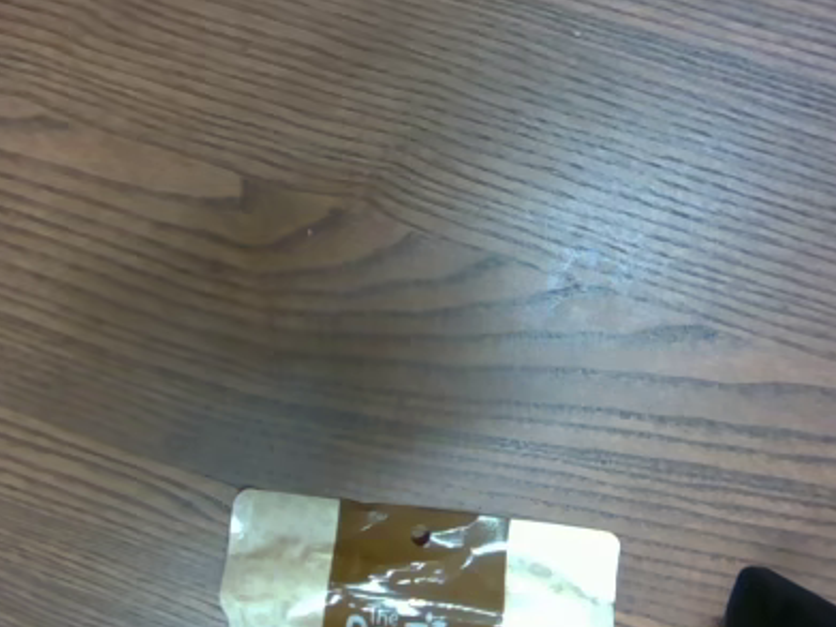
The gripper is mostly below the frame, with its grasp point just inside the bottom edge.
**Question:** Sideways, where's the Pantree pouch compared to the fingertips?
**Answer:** 1.2 inches right to line up with the Pantree pouch.

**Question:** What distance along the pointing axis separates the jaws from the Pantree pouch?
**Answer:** 5.1 inches along the approach axis.

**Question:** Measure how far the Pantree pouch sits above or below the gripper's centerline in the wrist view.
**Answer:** The Pantree pouch is 5.4 inches down.

